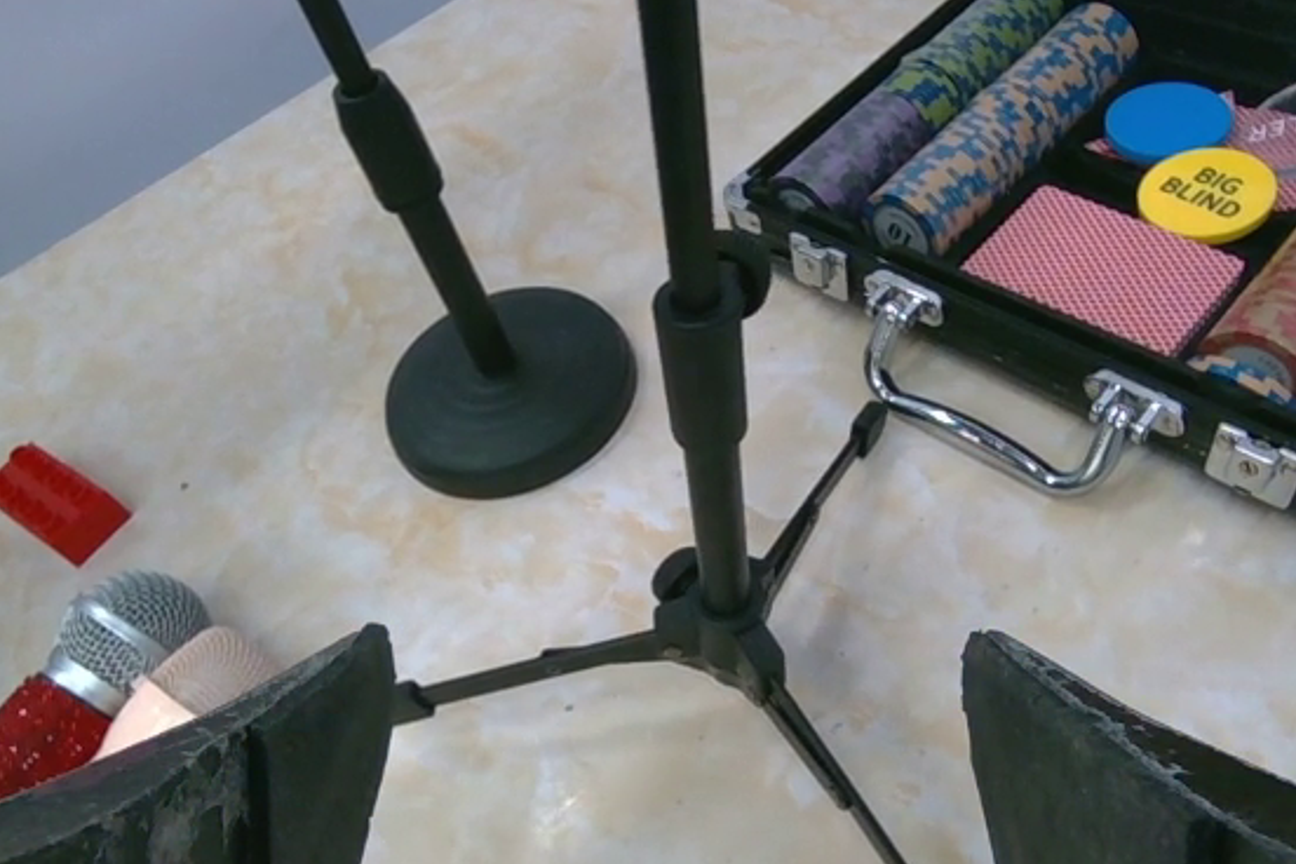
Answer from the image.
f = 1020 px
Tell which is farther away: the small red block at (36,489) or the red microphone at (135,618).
The small red block.
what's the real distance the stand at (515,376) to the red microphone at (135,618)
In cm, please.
16.9 centimeters.
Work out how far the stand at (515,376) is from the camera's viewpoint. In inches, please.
16.7 inches.
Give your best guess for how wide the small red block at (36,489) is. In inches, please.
1.2 inches.
